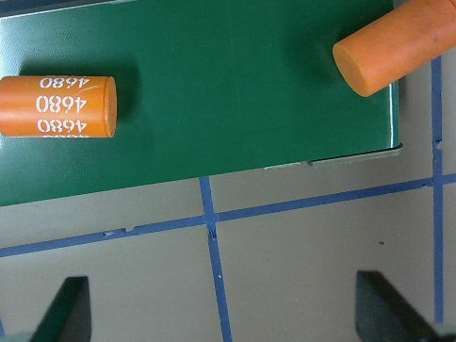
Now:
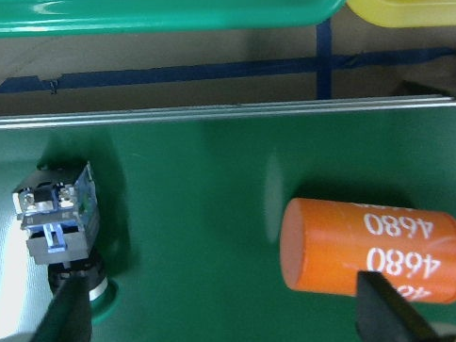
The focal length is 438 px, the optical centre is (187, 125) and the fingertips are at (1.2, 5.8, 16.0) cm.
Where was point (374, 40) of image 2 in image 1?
out of view
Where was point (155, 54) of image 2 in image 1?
out of view
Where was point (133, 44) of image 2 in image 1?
out of view
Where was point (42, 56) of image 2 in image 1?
out of view
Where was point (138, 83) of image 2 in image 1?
[37, 6]
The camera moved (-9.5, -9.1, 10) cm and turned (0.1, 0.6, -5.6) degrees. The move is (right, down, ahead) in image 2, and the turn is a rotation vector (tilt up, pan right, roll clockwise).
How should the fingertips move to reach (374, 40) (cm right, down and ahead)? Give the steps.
Same point in image 1: out of view, so can't triangulate
Depth ≈ 28.8 cm
Right of the camera = (x − centre x) × depth ÷ focal length = (374 − 187) × 28.8 ÷ 438 = 12.3 cm
Down from the camera = (y − centre y) × depth ÷ focal length = (40 − 125) × 28.8 ÷ 438 = -5.6 cm
From the fingertips = (right, down, depth) − fingertips = (12.3, -5.6, 28.8) − (1.2, 5.8, 16.0) = (11.1, -11.4, 12.8) cm
Between the fingers? no
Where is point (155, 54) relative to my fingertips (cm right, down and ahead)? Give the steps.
Same point in image 1: out of view, so can't triangulate
Depth ≈ 28.7 cm
Right of the camera = (x − centre x) × depth ÷ focal length = (155 − 187) × 28.7 ÷ 438 = -2.1 cm
Down from the camera = (y − centre y) × depth ÷ focal length = (54 − 125) × 28.7 ÷ 438 = -4.7 cm
From the fingertips = (right, down, depth) − fingertips = (-2.1, -4.7, 28.7) − (1.2, 5.8, 16.0) = (-3.3, -10.5, 12.7) cm
Between the fingers? no
